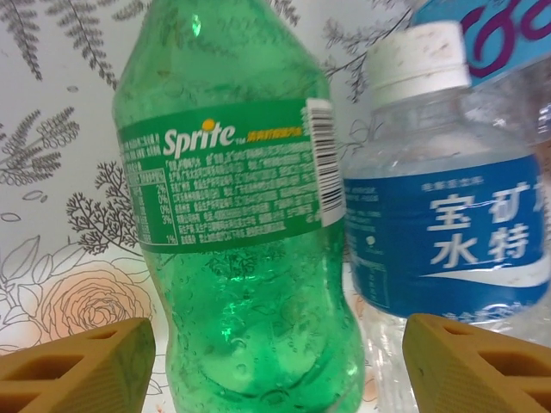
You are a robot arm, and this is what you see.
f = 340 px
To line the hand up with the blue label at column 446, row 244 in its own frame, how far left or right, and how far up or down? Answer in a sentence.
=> It's 4.7cm right and 2.1cm up.
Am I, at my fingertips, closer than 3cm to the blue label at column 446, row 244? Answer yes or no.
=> no
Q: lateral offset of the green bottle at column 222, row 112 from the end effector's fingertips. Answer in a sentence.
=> I'd say 1.2cm left.
